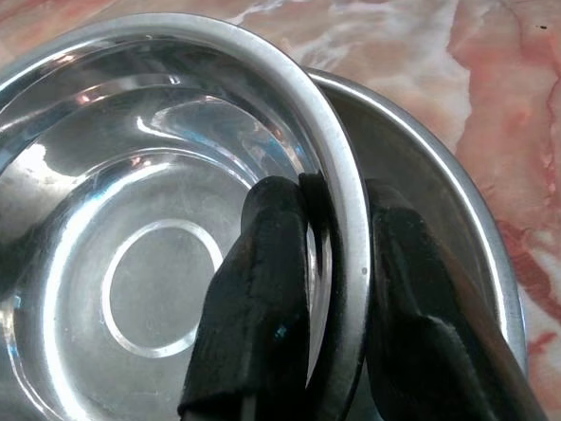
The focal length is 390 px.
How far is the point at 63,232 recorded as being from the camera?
141 mm

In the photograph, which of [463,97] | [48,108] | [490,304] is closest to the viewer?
[490,304]

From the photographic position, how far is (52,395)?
0.12 m

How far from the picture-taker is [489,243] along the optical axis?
99 millimetres

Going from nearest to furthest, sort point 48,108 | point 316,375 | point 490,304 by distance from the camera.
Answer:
point 316,375, point 490,304, point 48,108

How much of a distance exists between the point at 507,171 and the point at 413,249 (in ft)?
0.36

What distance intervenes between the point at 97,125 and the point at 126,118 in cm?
1.1

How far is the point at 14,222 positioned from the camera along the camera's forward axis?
13.1cm

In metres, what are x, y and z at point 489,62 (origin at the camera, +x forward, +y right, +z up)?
(0.174, 0.097, 0.069)

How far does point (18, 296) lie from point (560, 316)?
0.18 meters

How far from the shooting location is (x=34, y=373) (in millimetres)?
124

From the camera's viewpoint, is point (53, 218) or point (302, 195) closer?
point (302, 195)

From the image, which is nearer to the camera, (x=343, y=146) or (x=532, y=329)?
(x=343, y=146)

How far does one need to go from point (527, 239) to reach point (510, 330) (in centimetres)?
5.6

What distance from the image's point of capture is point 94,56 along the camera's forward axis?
4.46 inches

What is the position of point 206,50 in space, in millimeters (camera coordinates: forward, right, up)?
(99, -20, 42)

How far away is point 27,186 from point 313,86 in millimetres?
109

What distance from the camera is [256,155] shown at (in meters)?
0.12

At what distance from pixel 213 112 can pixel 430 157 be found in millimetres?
69

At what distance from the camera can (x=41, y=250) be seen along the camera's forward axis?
0.451ft

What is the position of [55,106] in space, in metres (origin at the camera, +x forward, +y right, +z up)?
(0.126, -0.075, 0.035)

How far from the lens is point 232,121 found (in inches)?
4.70

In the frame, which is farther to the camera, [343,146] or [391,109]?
[391,109]
